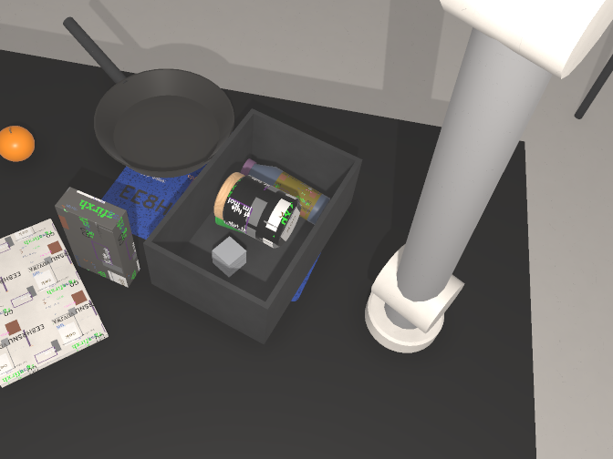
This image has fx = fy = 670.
(1) What depth does the camera see the jar at column 257, row 209 at? Answer in inches. Round it. Reply in plain English.
Solution: Close to 37 inches.
(2) What's the camera's distance to point column 145, row 145? Answer in inches. Round it. Reply in plain English.
Solution: 46 inches or so.
(3) How far are the pan at column 158, row 116 and the jar at column 257, row 209 from each other? Answer in inches. Round it. Reply in plain English.
Solution: Roughly 15 inches.
(4) Report the depth value at point column 67, row 143. Answer in inches. Round it. Reply in plain English.
Solution: Roughly 46 inches from the viewpoint.
(5) Identify the one closer to the camera: the box at column 98, row 236 or the pan at column 158, row 116. Reply in plain English.
Solution: Looks like the box.
(6) Calculate the distance from point column 67, row 143 to point column 471, row 358. Answer in inches. Round it. Reply in plain English.
Solution: My estimate is 30 inches.
(7) Are the camera and point column 110, row 130 separated by more than 90 inches?
Solution: Nope.
